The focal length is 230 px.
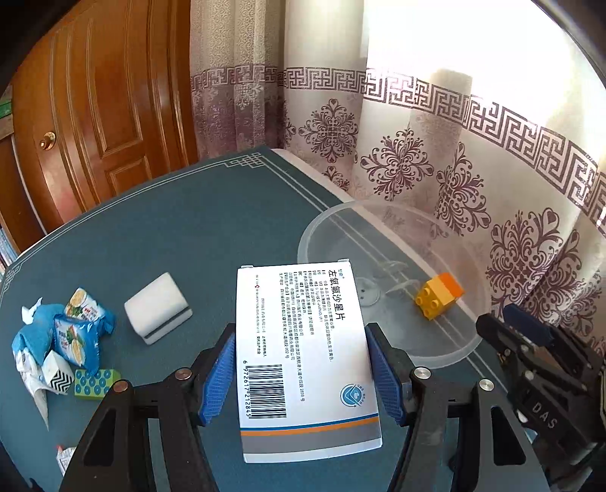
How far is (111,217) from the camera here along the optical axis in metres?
0.31

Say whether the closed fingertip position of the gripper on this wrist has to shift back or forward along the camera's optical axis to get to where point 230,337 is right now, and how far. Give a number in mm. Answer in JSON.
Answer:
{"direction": "back", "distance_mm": 29}

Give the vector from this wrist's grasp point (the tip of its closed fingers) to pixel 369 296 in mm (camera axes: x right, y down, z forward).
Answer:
(68, -3, 105)

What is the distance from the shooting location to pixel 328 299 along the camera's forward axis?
116 mm

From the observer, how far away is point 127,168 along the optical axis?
2.181 ft

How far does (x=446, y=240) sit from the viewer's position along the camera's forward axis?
274 mm

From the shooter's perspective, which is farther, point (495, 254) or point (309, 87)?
point (309, 87)

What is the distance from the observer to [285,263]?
0.26m

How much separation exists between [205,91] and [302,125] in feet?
0.83

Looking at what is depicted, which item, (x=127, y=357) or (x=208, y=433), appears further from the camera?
(x=127, y=357)

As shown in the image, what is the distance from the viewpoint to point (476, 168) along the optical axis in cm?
20.4

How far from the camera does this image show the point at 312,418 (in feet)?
0.28

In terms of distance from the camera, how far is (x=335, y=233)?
0.28 m

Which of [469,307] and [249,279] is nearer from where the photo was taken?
[249,279]

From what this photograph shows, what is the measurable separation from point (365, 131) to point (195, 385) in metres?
0.34

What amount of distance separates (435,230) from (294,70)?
390 mm

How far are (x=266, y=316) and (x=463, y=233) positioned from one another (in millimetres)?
285

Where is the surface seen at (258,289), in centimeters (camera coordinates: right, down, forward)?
(-2.4, 1.2, 11.7)

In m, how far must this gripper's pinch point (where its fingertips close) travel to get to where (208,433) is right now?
0.13

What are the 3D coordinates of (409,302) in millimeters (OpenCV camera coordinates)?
(115, 39, 235)

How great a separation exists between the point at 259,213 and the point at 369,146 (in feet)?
0.61

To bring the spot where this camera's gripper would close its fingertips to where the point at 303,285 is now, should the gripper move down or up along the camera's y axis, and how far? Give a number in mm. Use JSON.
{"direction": "up", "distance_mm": 25}

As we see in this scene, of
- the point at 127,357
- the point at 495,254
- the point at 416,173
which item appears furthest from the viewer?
the point at 416,173

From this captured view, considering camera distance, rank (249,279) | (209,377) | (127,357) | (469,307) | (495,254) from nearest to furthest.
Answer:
(209,377), (249,279), (127,357), (495,254), (469,307)

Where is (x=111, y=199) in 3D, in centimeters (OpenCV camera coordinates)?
(-40.4, -14.0, 34.6)

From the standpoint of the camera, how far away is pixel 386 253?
0.28 metres

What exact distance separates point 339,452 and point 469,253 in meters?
0.28
